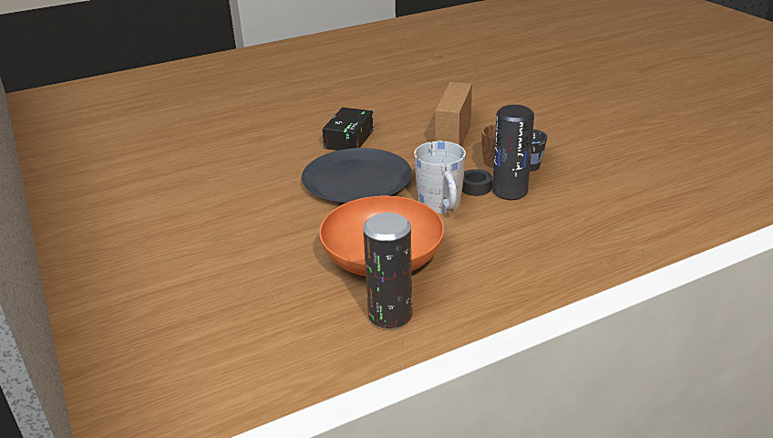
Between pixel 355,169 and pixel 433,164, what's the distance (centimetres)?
approximately 20 cm

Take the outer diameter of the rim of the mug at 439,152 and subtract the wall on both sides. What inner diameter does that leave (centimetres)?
approximately 7 cm

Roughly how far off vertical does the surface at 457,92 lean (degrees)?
approximately 90°

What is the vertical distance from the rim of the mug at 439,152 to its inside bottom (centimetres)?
approximately 8 cm

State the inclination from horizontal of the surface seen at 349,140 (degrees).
approximately 90°

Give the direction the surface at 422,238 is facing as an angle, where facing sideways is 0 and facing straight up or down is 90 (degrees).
approximately 54°

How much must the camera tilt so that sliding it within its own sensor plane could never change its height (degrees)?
approximately 57°

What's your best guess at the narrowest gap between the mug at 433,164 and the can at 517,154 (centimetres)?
approximately 5 cm

